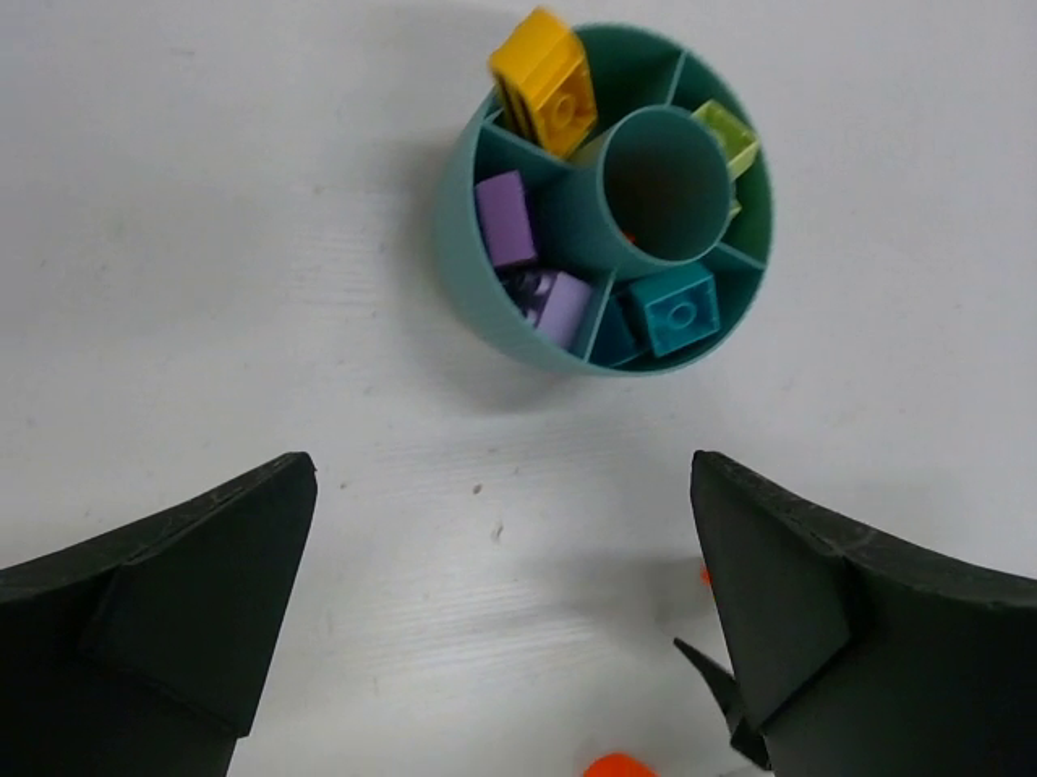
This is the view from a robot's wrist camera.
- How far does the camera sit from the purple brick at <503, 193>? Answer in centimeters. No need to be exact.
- 23 centimeters or so.
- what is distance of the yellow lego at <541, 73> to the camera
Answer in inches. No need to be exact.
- Maybe 9 inches.
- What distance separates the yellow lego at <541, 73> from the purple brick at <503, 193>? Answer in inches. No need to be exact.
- Close to 2 inches.
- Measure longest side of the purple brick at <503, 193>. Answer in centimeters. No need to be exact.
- My estimate is 3 centimeters.
